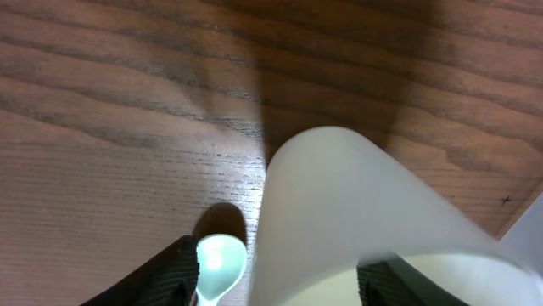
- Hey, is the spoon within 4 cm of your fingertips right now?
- no
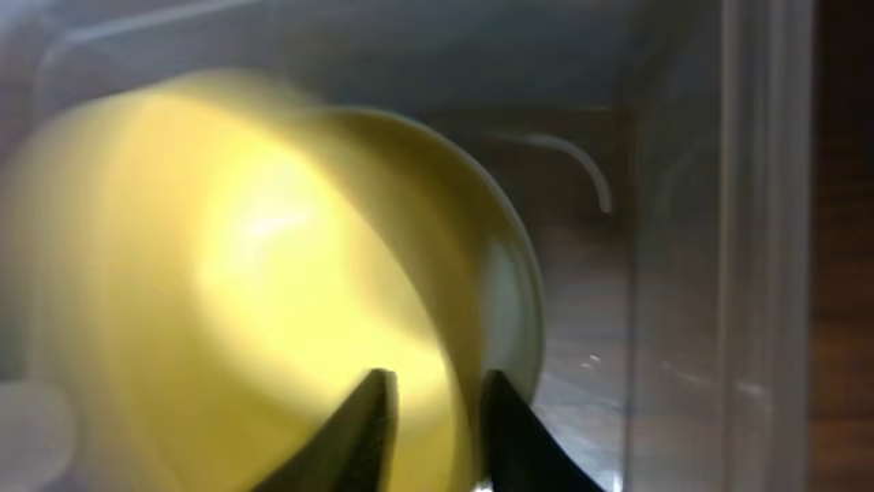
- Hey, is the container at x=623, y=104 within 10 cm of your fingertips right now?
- no
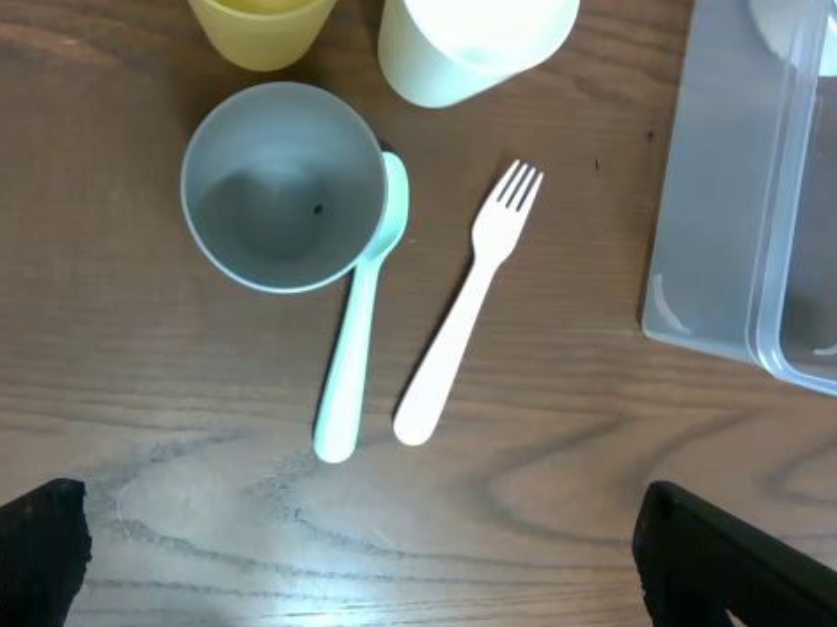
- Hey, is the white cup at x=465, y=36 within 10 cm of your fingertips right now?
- no
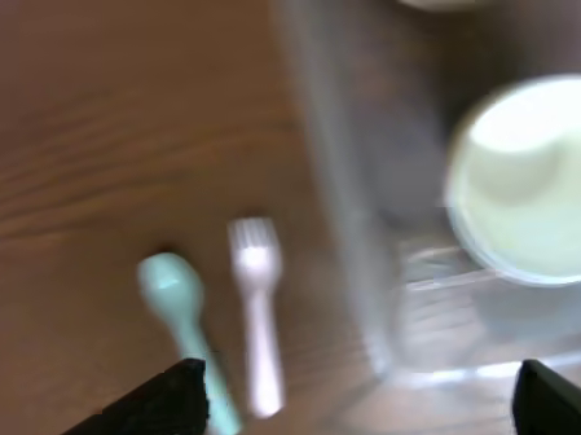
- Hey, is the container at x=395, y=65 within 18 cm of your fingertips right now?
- no
